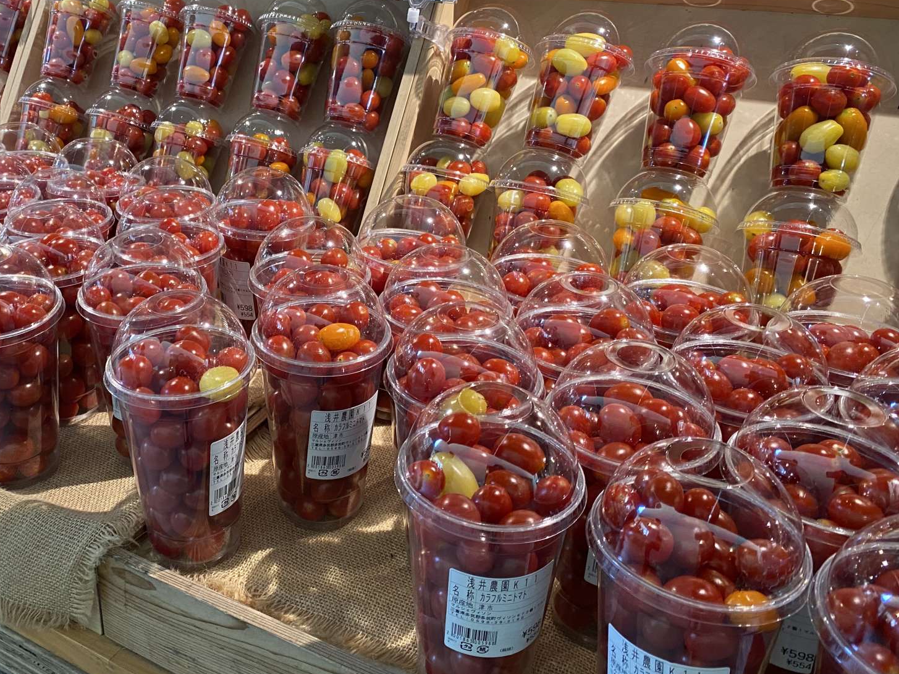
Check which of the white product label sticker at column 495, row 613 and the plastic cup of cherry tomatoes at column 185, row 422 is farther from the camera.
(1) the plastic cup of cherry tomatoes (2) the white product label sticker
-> (1)
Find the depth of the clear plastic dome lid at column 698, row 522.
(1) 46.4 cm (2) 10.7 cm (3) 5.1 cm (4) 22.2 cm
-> (1)
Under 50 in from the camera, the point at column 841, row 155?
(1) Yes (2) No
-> (1)
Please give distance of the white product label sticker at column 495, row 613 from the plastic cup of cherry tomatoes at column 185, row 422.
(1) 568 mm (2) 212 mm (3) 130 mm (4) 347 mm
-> (2)
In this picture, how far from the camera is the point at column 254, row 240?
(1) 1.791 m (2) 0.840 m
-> (2)
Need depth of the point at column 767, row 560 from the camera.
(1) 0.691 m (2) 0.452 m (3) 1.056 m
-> (2)
